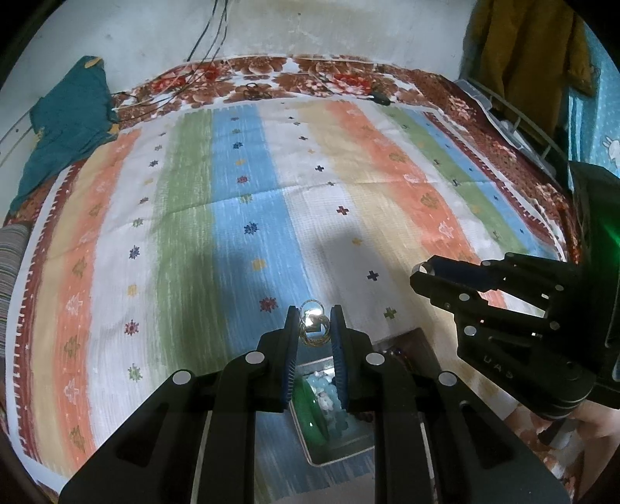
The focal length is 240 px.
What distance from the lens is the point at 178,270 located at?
0.281m

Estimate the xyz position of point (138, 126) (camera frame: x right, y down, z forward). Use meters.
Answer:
(-0.516, -0.380, 0.477)

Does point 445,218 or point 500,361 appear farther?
point 445,218

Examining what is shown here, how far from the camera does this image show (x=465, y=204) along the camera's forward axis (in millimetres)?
443

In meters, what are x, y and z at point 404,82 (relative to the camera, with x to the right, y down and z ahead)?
(0.380, -0.731, 0.758)

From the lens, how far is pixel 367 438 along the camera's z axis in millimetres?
193

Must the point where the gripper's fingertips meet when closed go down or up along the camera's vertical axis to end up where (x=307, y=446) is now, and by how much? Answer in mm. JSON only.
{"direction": "down", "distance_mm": 114}

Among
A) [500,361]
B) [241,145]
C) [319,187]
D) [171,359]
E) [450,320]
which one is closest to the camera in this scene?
[500,361]

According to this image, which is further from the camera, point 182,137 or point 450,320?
point 182,137

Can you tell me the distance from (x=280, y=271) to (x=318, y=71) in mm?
798

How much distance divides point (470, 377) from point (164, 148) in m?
0.698

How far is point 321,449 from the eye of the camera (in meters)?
0.184

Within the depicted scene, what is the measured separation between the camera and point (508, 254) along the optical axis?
0.454 ft

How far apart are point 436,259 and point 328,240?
189 mm

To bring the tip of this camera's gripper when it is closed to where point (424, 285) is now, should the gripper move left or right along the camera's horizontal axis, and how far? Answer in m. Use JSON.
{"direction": "right", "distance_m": 0.076}

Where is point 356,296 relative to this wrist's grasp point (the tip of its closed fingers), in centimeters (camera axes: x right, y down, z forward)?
(5.4, 1.6, 16.7)

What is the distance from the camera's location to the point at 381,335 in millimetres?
272

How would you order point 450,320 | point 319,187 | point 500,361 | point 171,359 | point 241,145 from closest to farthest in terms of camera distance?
point 500,361, point 171,359, point 450,320, point 319,187, point 241,145

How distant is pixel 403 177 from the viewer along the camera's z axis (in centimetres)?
44.6

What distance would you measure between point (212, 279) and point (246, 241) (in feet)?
0.236

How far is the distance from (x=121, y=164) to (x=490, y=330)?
652 mm

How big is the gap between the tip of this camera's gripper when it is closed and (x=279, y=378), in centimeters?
6.3

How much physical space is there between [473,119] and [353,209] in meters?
0.961

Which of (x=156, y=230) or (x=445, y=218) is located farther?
(x=445, y=218)

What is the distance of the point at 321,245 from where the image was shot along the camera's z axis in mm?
331

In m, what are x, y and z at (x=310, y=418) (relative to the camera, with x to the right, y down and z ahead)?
(-0.003, 0.132, 0.162)

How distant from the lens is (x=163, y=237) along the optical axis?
0.304 m
